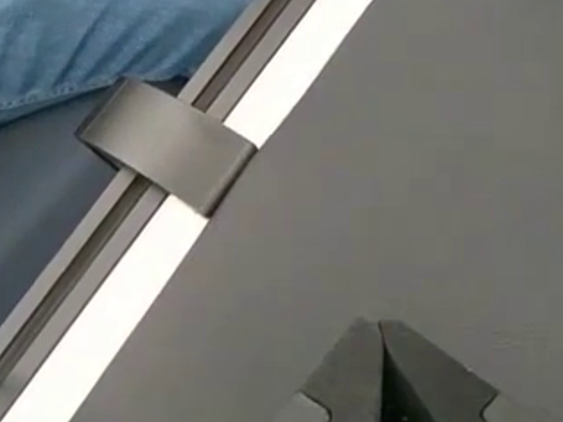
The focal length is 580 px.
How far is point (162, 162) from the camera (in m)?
0.17
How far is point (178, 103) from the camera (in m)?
0.17
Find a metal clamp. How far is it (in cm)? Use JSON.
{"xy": [169, 146], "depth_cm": 16.7}
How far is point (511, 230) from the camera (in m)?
0.15
